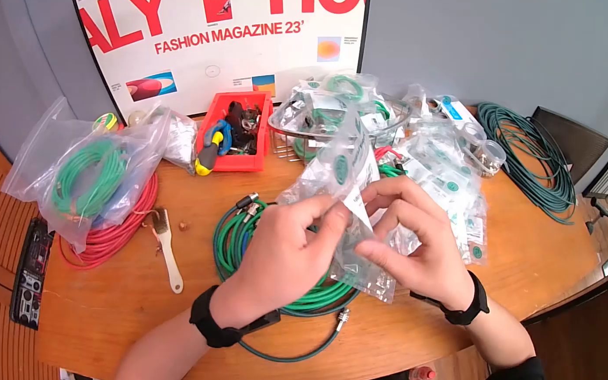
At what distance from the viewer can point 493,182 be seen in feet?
1.651

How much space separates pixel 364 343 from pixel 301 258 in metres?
0.220

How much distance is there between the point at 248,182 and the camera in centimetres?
49.0

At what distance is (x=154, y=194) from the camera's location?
0.448m

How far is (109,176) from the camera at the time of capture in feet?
1.156

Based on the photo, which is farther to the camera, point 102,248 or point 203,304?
point 102,248

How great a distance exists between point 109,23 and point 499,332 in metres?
0.834

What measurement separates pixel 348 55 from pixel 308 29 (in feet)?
0.365

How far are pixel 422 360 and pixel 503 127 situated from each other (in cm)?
70.2

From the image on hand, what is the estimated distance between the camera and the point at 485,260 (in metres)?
0.399

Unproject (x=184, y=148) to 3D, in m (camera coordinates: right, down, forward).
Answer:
(-0.233, -0.085, 0.488)

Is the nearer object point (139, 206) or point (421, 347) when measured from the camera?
point (421, 347)

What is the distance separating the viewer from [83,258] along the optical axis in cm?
35.4

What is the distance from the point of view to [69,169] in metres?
0.364

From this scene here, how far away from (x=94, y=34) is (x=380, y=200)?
24.81 inches

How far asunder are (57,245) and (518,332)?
2.797 feet

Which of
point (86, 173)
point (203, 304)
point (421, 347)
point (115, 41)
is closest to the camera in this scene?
point (203, 304)

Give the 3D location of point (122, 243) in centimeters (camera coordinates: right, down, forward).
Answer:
(-31.9, 9.0, 38.9)

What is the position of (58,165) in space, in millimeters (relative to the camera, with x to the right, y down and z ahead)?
(-491, -61, 369)

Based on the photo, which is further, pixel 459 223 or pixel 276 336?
pixel 459 223

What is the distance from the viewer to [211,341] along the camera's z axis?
8.22 inches

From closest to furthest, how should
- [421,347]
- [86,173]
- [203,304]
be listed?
[203,304], [421,347], [86,173]

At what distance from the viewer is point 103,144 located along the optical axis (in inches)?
15.49
